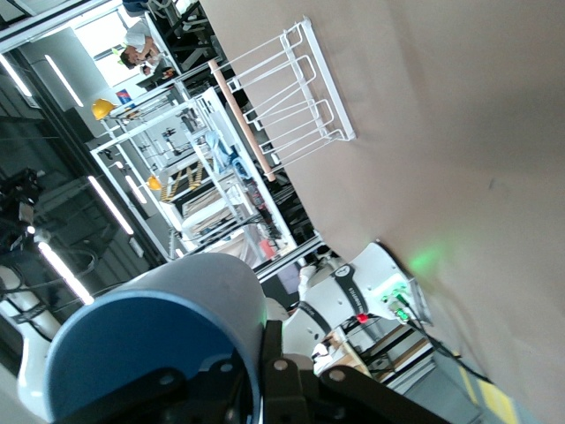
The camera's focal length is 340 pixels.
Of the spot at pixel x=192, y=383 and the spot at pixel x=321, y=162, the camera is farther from the spot at pixel x=321, y=162.
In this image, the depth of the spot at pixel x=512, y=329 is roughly 52.7 centimeters.
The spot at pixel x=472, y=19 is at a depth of 31.3 centimeters.
